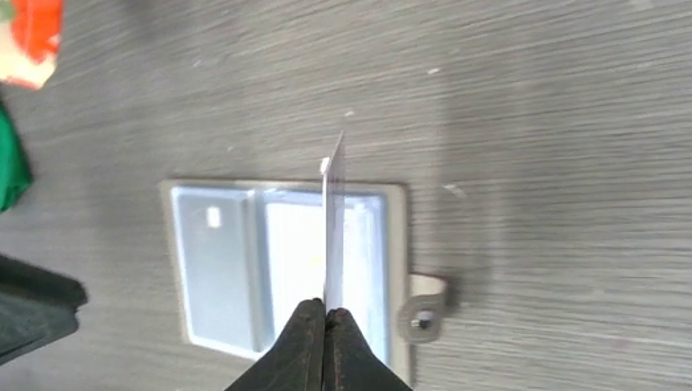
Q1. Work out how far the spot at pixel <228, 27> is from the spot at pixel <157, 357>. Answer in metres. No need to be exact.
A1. 0.22

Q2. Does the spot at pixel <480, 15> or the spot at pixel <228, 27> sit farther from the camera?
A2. spot at pixel <228, 27>

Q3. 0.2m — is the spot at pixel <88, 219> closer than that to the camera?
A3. No.

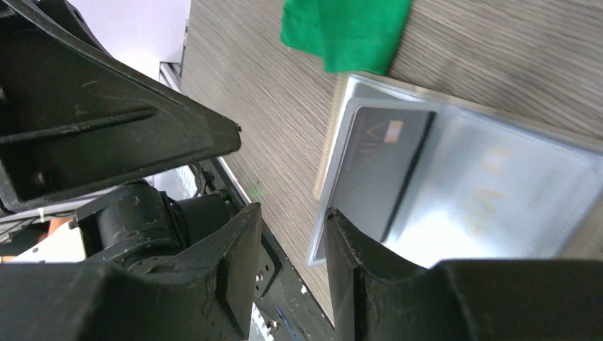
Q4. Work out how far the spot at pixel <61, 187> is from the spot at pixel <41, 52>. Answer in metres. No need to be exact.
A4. 0.05

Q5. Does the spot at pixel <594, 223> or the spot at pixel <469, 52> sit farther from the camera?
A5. spot at pixel <469, 52>

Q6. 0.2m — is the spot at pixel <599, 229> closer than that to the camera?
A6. Yes.

